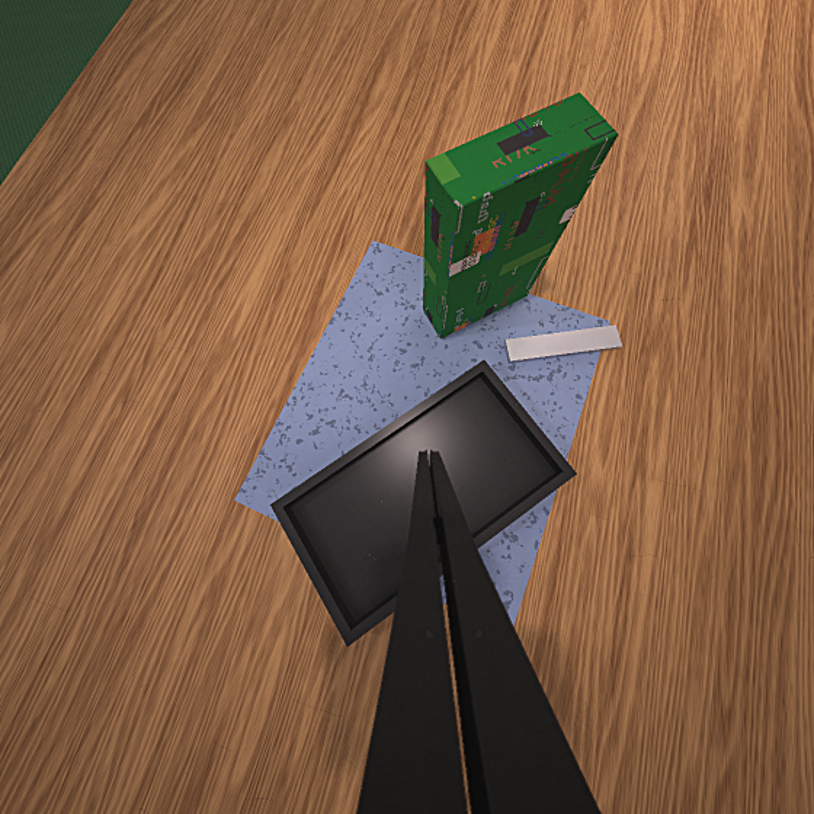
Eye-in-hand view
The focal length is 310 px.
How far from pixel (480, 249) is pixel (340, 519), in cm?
24
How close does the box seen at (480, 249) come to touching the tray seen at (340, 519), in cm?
5
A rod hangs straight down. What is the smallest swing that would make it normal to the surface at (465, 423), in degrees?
0
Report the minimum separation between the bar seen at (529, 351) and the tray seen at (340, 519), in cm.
3
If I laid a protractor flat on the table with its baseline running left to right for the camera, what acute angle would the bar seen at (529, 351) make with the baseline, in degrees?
7
